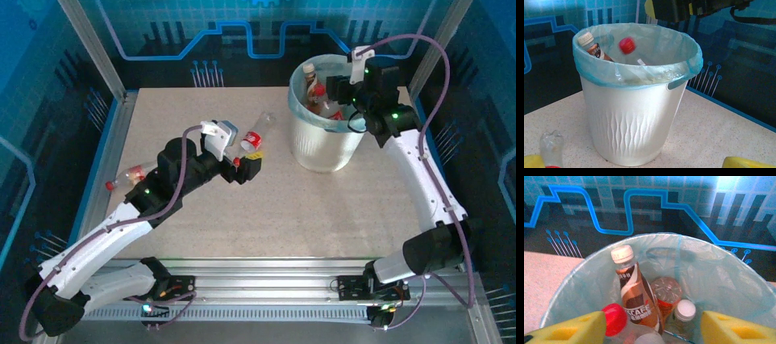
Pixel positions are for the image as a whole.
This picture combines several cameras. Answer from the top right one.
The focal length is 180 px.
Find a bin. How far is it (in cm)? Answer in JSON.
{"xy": [634, 123], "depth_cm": 35.9}
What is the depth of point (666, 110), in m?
0.36
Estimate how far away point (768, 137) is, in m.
0.58
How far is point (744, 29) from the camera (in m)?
0.59
